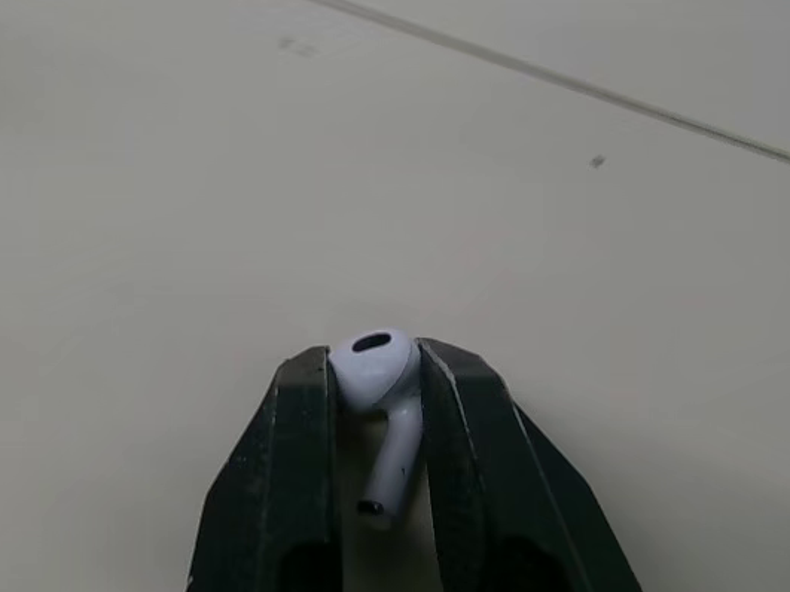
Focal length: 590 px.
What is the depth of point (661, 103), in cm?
14.3
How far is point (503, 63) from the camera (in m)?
0.154
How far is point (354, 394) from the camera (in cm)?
8.9
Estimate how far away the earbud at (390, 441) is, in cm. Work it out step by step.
Real span ≈ 2.7 cm
Endpoints: (370, 331), (402, 505)
Span in pixels = √((402 - 370)² + (505 - 331)²) = 177 px
Distance from the camera = focal length · real span / span in pixels = 590 · 2.7 / 177 = 9.0 cm
